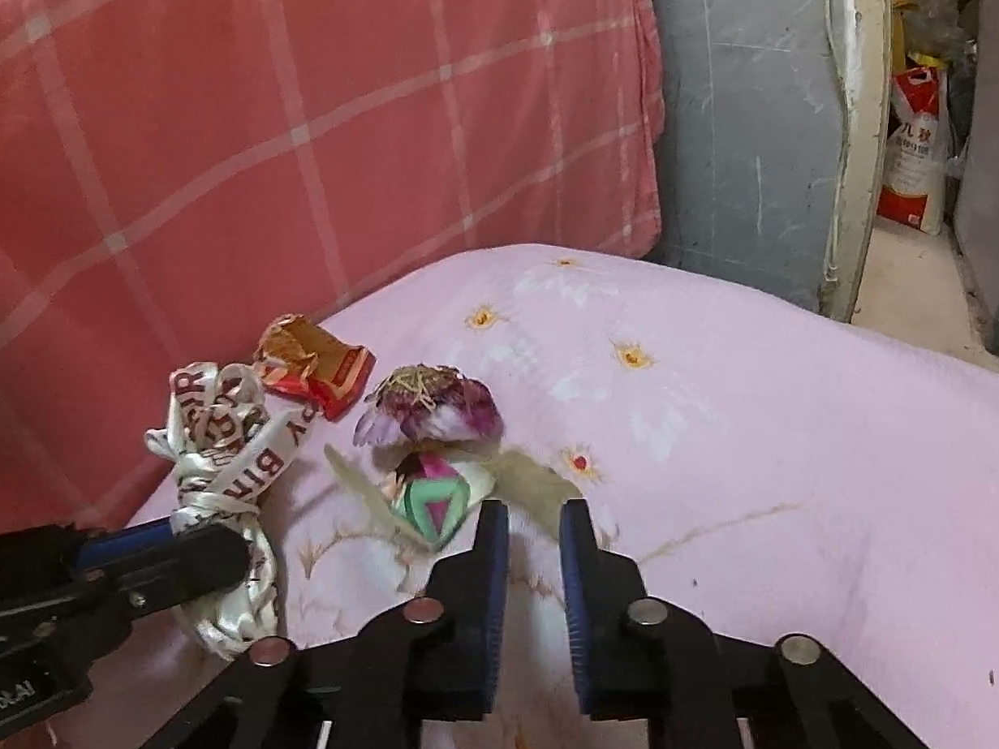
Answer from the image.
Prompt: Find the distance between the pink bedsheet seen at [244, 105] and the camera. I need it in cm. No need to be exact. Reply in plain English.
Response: The distance from the camera to the pink bedsheet seen at [244, 105] is 17 cm.

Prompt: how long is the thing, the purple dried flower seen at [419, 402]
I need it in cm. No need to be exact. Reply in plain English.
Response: From one end to the other, the purple dried flower seen at [419, 402] is roughly 4 cm.

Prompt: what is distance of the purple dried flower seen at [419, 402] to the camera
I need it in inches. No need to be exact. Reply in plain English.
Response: From the viewpoint of this photo, the purple dried flower seen at [419, 402] is 6 in away.

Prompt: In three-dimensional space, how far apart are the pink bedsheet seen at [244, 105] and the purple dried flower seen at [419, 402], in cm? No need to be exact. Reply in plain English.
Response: Between the pink bedsheet seen at [244, 105] and the purple dried flower seen at [419, 402], the distance is 16 cm.

